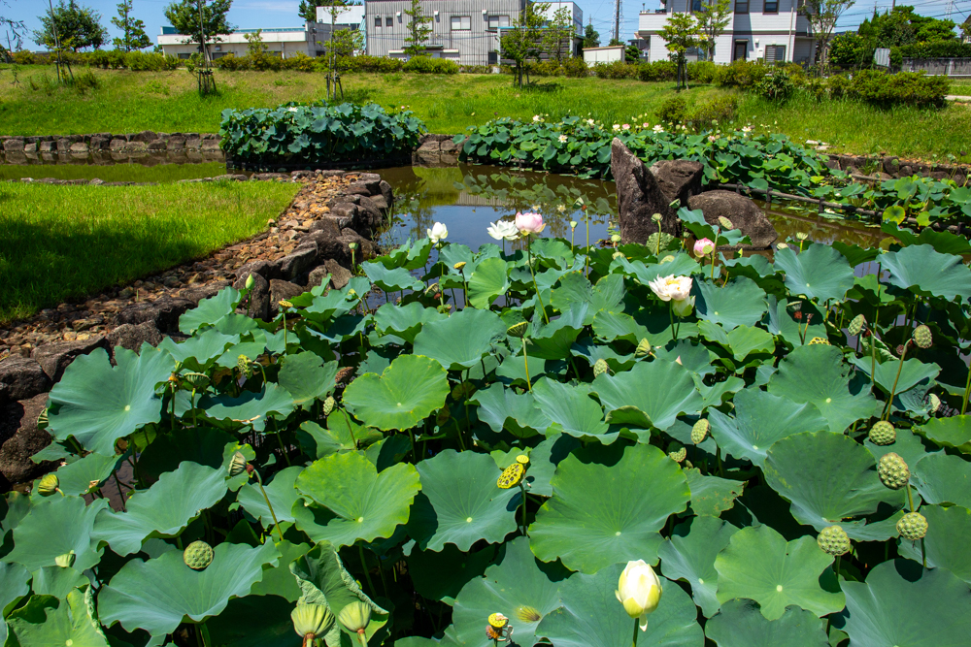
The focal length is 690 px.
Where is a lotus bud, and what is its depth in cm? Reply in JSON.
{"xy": [639, 591], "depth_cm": 124.6}
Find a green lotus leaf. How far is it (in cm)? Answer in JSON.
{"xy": [180, 588], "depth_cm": 154.0}
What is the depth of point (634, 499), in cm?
162.4
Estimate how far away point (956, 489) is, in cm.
161.2
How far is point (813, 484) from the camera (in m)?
1.613
